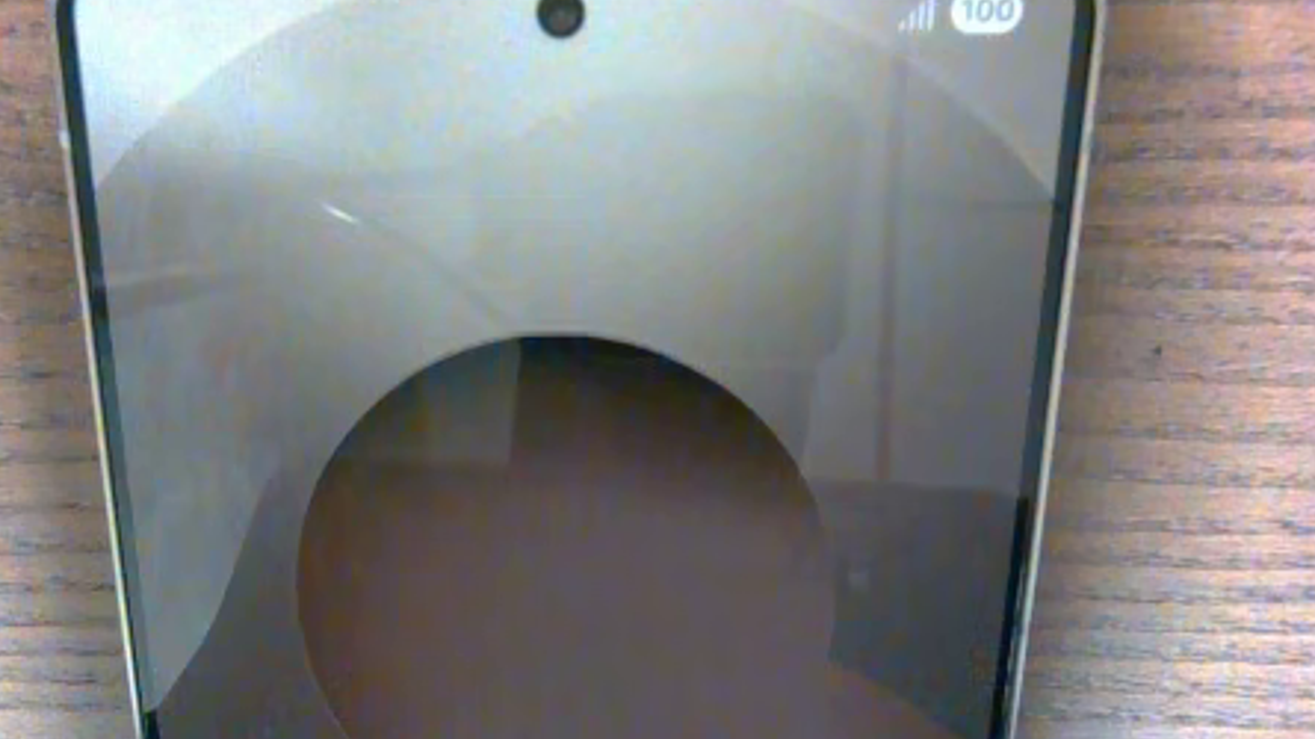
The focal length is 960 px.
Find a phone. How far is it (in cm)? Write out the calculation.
Pixel: (577, 243)
Edges: (107, 487), (1041, 487)
Apparent size = 1041 - 107 = 934 px
True size: about 7.7 cm
Distance from the camera = focal length * true size / apparent size = 960 * 7.7 / 934 = 7.9 cm
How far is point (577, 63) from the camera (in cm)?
7.0
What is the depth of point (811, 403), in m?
0.08
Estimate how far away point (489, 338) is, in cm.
7.6
